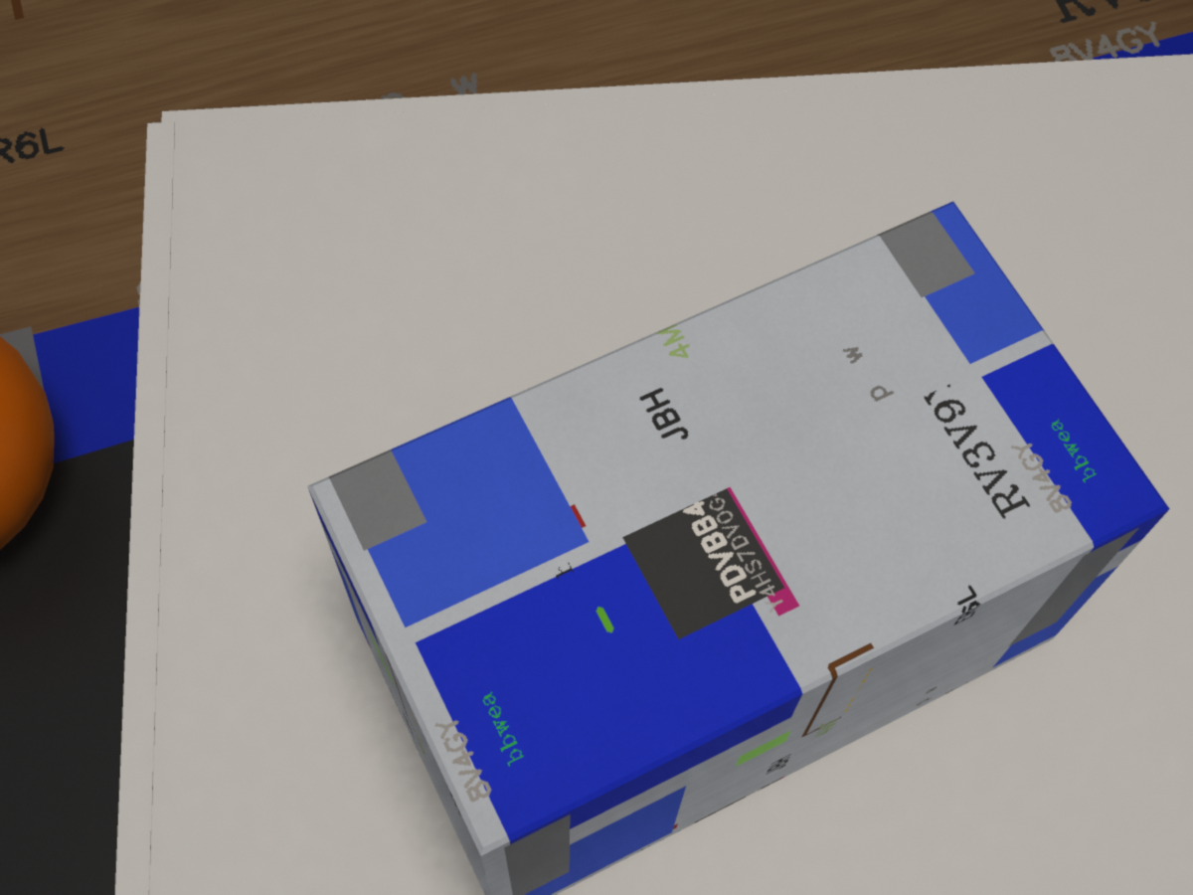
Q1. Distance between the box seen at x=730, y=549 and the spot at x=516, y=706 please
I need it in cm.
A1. 4.2 cm

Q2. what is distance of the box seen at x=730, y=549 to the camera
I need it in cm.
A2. 25.5 cm

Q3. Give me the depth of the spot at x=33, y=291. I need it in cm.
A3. 55.1 cm

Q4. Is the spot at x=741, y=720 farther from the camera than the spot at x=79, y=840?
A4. no

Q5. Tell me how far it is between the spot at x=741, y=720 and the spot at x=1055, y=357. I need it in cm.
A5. 8.4 cm

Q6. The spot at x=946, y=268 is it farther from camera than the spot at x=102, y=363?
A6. no

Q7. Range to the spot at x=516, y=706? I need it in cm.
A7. 24.4 cm

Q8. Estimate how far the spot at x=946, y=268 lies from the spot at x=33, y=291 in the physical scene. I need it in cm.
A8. 37.4 cm

